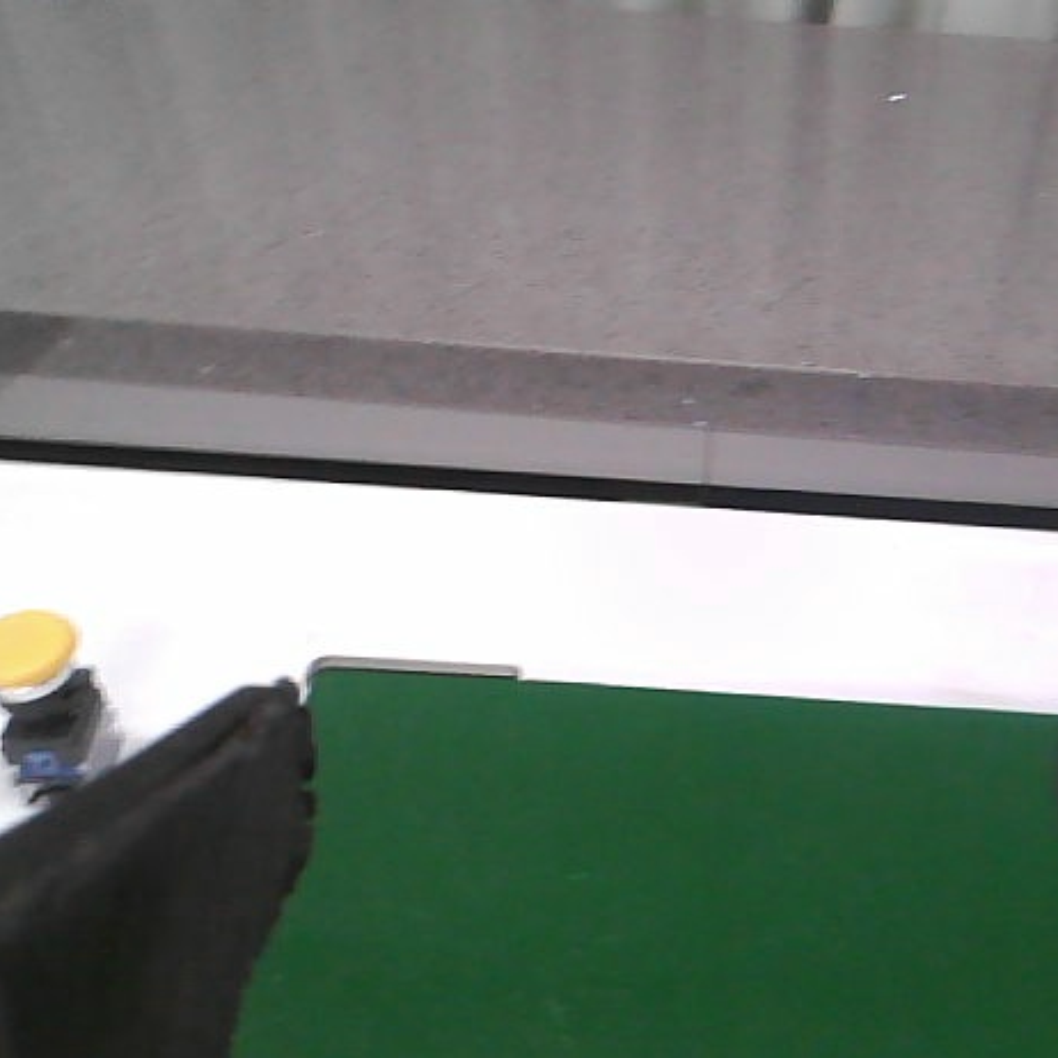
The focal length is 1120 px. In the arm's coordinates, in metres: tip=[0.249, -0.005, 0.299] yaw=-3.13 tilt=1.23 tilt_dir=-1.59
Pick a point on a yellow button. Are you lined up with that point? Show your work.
Yellow button: at (21, 651)
Spot straight below the gripper: below the image
Error right in the image: about -0.218 m
Error up in the image: about 0.217 m
Image right, in the arm's axes = (cos(yaw), sin(yaw)) = (cos(-3.13), sin(-3.13)) = (-1.000, -0.012)
Image up, in the arm's axes = (-sin(yaw), cos(yaw)) = (0.012, -1.000)
Move = error right * image right + error up * image up = -0.218 * (-1.000, -0.012) + 0.217 * (0.012, -1.000) = (0.221, -0.214) m
New position = tip + move = (0.249, -0.005) + (0.221, -0.214) = (0.470, -0.219) m
Length of the move = sqrt(0.221^2 + (-0.214)^2) = 0.308 m
Lined up (within 0.02 m)? 0.308 >= 0.02, so no
